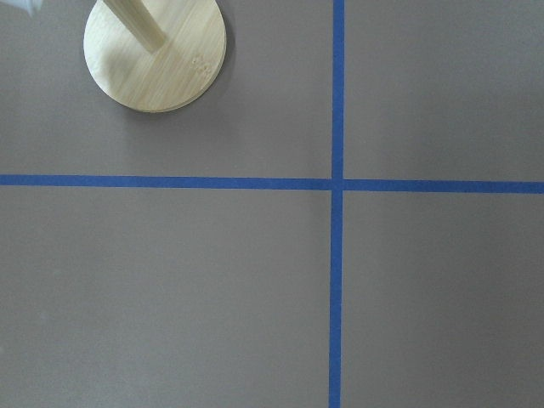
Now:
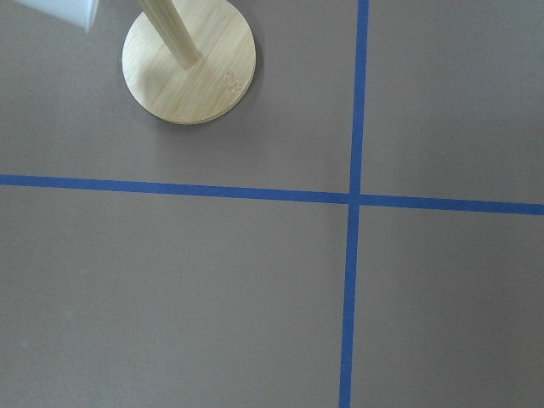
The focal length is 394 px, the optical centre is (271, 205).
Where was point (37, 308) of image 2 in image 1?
[11, 312]
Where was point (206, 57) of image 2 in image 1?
[172, 39]
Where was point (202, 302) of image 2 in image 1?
[181, 299]
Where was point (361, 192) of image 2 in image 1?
[344, 177]
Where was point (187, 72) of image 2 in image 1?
[153, 57]
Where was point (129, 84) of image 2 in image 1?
[93, 72]
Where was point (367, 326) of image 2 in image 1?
[355, 318]
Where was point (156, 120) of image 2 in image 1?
[124, 109]
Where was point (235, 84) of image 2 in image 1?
[204, 67]
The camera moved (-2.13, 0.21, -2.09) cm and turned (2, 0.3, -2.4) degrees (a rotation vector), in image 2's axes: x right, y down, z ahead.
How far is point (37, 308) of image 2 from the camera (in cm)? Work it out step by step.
Match in image 1: (11, 312)
Lens distortion: small
Without the rotation = (11, 312) rotated by (-2, -0.3, 2.4) degrees = (1, 316)
Disparity in x = 1 - 37 = -36 px
Pixels from centre = 1 - 271 = -270 px
Depth = (focal length * move right - pixels from centre * move ahead) / disparity = (394 * (-2.13) - (-270) * (-2.09)) / (-36) = (-839.22 - 564.3) / (-36) = -1403.52 / (-36) = 39.0 cm
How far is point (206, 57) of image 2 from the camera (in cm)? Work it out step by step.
Match in image 1: (172, 39)
Lens distortion: small
Without the rotation = (172, 39) rotated by (-2, -0.3, 2.4) degrees = (178, 51)
Disparity in x = 178 - 206 = -28 px
Pixels from centre = 178 - 271 = -93 px
Depth = (focal length * move right - pixels from centre * move ahead) / disparity = (394 * (-2.13) - (-93) * (-2.09)) / (-28) = (-839.22 - 194.37) / (-28) = -1033.59 / (-28) = 36.9 cm
